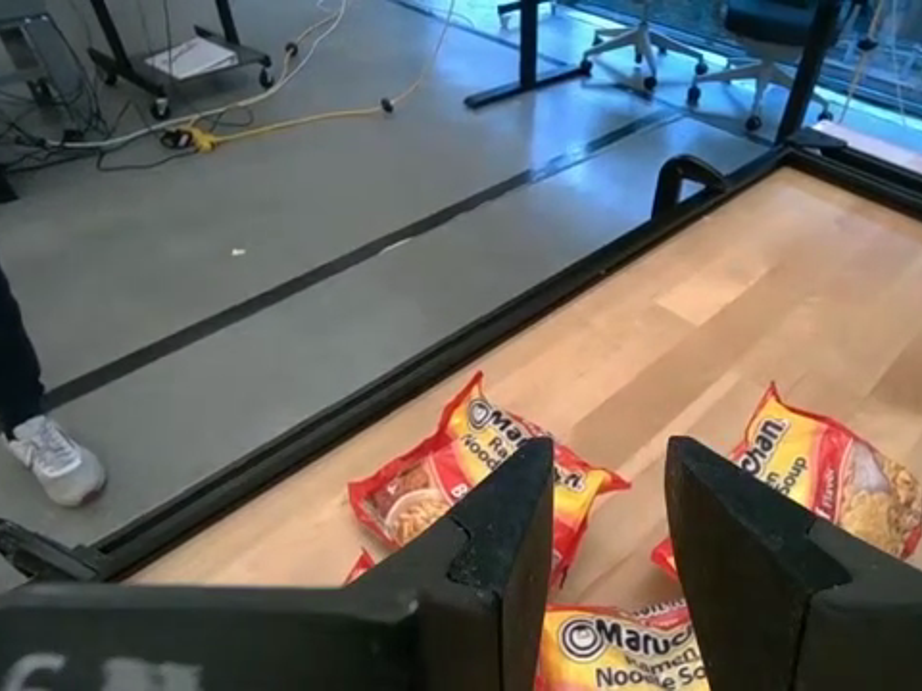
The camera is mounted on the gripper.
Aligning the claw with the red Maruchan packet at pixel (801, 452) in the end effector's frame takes 14 cm to the right and 13 cm down.
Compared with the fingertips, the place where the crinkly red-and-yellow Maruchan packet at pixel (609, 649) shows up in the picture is lower.
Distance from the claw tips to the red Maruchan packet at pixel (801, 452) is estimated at 30 cm.
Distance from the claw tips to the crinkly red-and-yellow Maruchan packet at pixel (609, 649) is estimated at 23 cm.
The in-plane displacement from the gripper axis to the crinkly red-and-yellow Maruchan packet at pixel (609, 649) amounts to 2 cm to the right and 18 cm down.
